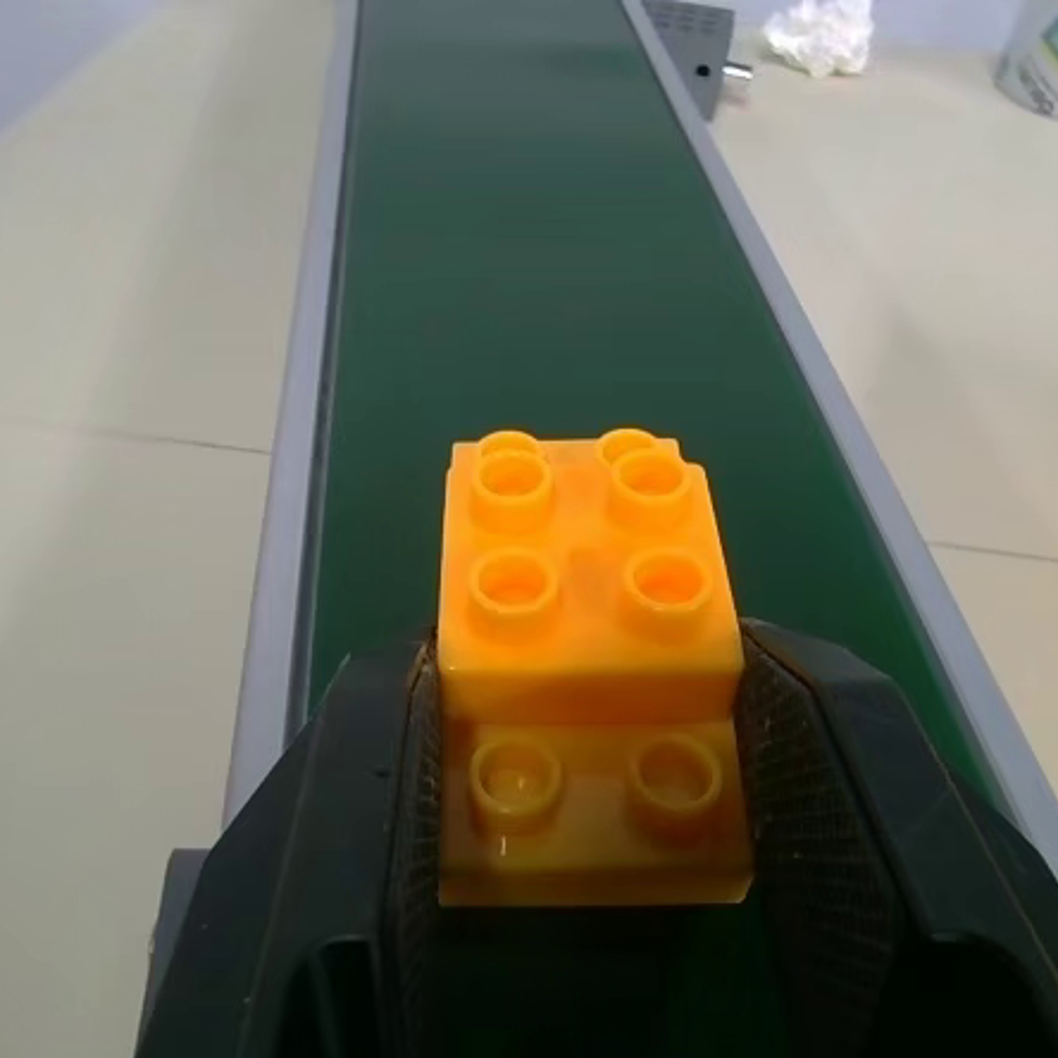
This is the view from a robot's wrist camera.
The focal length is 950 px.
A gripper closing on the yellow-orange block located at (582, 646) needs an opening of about 0.030 m.
